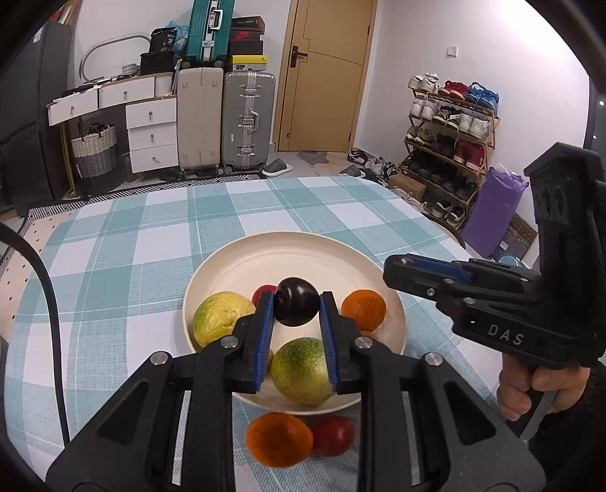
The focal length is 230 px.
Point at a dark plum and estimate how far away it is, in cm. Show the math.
Location: (295, 305)
Opposite edges: (295, 326), (298, 277)
Size in the image = √((298 - 295)² + (326 - 277)²) = 49 px
Real size ≈ 2.8 cm
Distance = focal length · real size / size in the image = 230 · 2.8 / 49 = 13.1 cm
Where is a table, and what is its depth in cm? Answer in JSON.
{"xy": [125, 242], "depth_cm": 30.2}
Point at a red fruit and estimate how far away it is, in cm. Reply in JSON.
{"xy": [334, 435], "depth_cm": 12.5}
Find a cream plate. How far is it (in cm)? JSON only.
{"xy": [288, 254], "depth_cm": 31.5}
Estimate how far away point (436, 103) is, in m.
1.509
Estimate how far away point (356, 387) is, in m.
0.063
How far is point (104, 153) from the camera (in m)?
1.240
